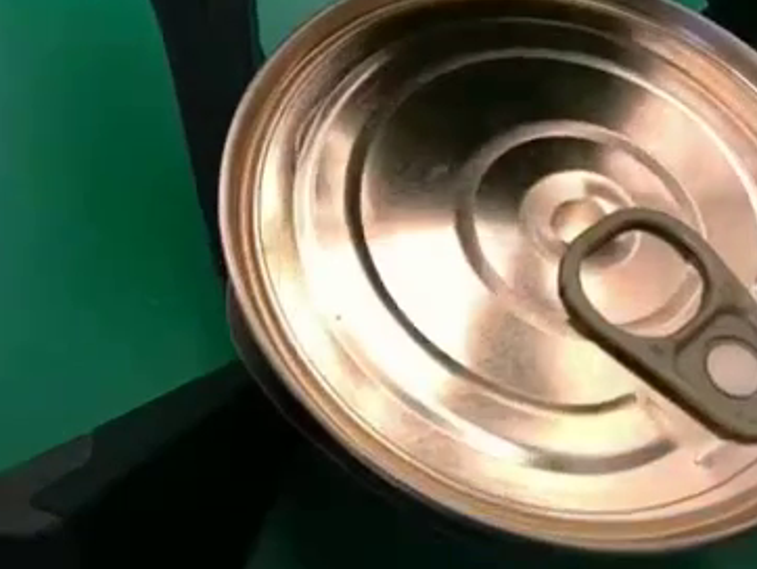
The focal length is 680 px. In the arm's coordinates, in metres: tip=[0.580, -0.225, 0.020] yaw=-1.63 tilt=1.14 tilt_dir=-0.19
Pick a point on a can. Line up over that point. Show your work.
Can: pixel (559, 252)
Where the gripper would land: (532, 376)
Error right in the image ≈ -0.009 m, ignoring height (the point only appears right of the landing spot because of the viewpoint)
Error up in the image ≈ -0.006 m, ignoring height (the point only appears above the landing spot because of the viewpoint)
Image right, in the arm's axes = (cos(yaw), sin(yaw)) = (cos(-1.63), sin(-1.63)) = (-0.059, -0.998)
Image up, in the arm's axes = (-sin(yaw), cos(yaw)) = (0.998, -0.059)
Move = error right × image right + error up × image up = -0.009 × (-0.059, -0.998) + (-0.006) × (0.998, -0.059) = (-0.005, 0.009) m
Goal = tip + move = (0.580, -0.225) + (-0.005, 0.009) = (0.575, -0.216) m
Distance to move = √((-0.005)² + 0.009²) = 0.010 m
Lined up before the move (within 0.02 m)? 0.010 < 0.02, so yes
